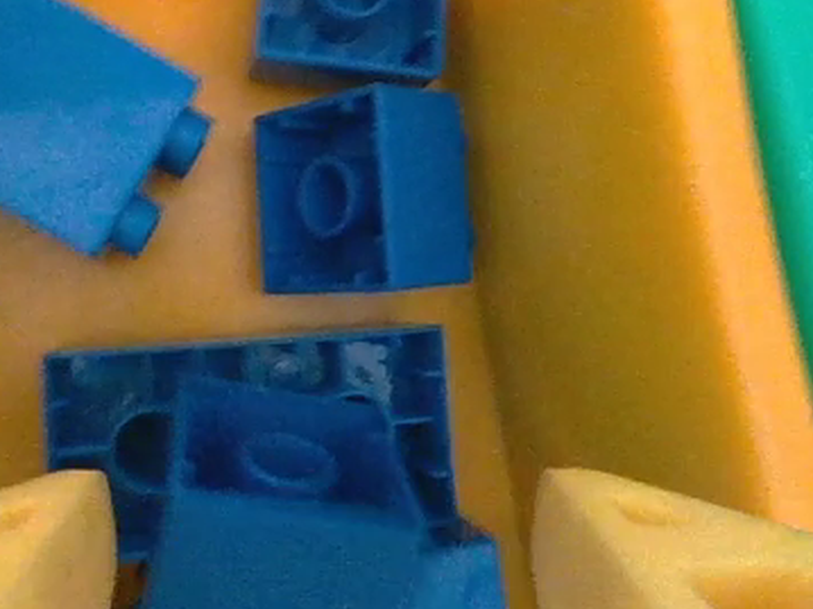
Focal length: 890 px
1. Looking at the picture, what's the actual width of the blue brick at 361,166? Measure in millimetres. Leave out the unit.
35
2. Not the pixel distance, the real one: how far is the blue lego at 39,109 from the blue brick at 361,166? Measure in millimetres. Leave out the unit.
51
